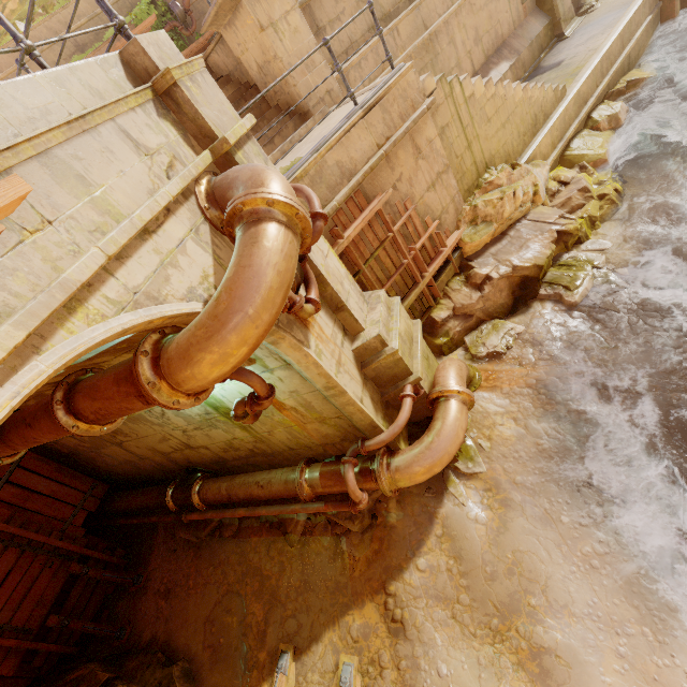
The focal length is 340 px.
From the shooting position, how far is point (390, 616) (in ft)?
15.9

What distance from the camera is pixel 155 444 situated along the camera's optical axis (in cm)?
695

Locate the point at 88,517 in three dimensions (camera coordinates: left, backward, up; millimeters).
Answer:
(7219, -9727, -4939)

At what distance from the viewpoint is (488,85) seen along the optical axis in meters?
7.36

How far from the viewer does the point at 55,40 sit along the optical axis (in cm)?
280

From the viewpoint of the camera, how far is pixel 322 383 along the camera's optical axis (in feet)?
14.5

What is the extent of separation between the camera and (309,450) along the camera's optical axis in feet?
20.2

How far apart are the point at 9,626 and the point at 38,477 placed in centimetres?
283

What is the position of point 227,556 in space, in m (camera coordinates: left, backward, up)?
(2.35, -6.93, -4.30)

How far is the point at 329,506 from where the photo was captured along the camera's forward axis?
5422mm

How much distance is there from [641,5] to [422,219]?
472 inches

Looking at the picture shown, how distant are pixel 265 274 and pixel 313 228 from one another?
1.45m

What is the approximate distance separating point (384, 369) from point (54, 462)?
8.57 metres

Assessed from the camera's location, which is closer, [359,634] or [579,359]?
[359,634]

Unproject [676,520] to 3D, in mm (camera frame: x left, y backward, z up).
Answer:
(-4238, -4367, -2245)

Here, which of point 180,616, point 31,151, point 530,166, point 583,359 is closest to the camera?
point 31,151

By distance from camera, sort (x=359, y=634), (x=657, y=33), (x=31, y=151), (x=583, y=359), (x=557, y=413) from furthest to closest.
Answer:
(x=657, y=33) → (x=583, y=359) → (x=557, y=413) → (x=359, y=634) → (x=31, y=151)

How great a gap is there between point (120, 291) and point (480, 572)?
5381 millimetres

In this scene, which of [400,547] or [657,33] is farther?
[657,33]

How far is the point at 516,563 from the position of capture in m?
4.55

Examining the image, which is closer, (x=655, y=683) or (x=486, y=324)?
(x=655, y=683)

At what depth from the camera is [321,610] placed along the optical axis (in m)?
5.48

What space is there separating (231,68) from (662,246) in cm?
1032
